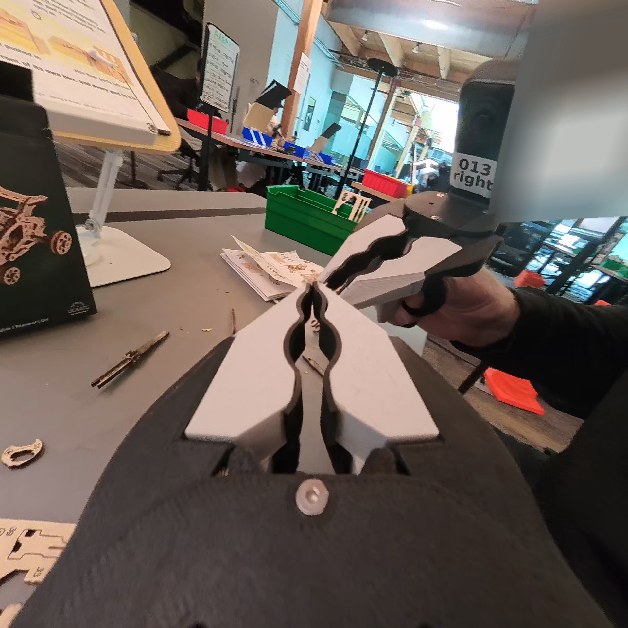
Prompt: ok so the booklet at (268, 268) and the green bin at (305, 220), which one is further away from the camera in this shot
Response: green bin

Prompt: What's the distance from my viewpoint to the point at (583, 274) (meters)?
Response: 3.400

Prompt: Give the depth of the point at (376, 5) relative to the camera. Report lengths in meters.
Response: 3.429

